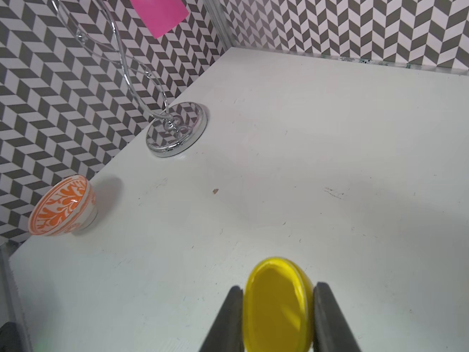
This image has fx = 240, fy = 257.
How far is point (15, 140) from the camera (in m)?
0.49
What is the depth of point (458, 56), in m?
0.40
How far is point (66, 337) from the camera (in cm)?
33.8
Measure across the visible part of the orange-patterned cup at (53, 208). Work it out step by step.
Physical size ~ 13.4 cm
Edges: (29, 216), (95, 196)
Apparent size = sqrt((95 - 29)**2 + (216 - 196)**2) = 69 px
